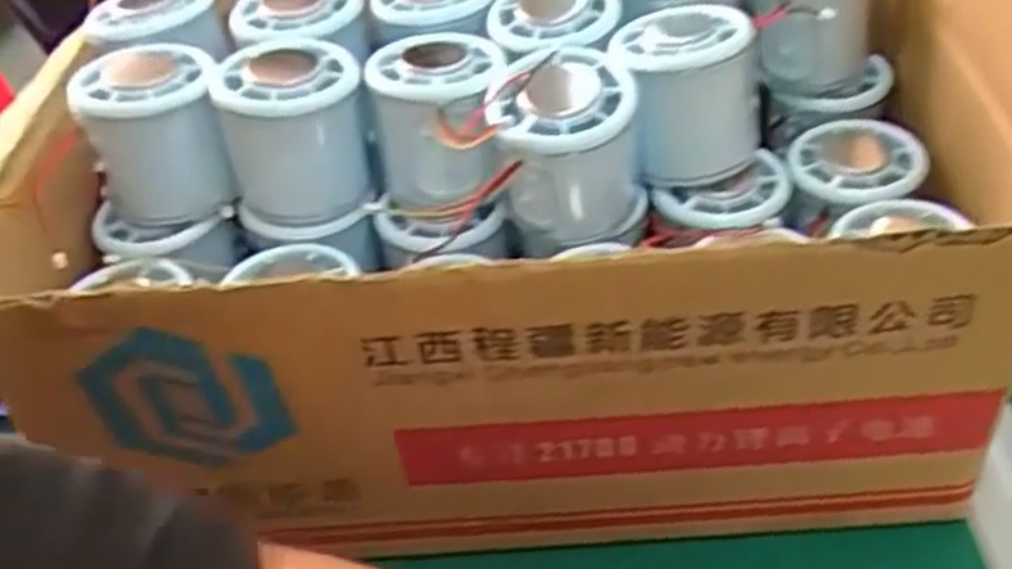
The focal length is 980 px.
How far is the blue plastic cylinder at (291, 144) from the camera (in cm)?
40.5
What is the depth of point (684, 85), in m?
0.378
